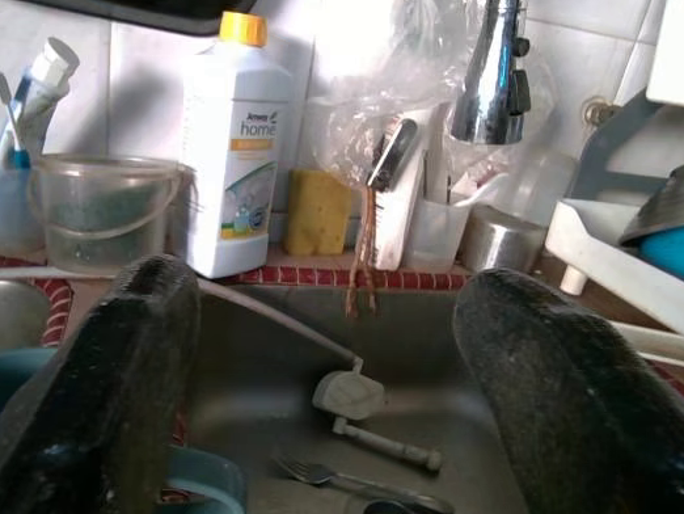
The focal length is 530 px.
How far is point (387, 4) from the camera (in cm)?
53.0
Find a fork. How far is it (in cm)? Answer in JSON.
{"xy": [316, 474], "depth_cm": 49.6}
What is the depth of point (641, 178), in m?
0.62
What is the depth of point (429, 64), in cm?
43.9
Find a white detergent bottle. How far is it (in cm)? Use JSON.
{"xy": [237, 87], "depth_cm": 42.9}
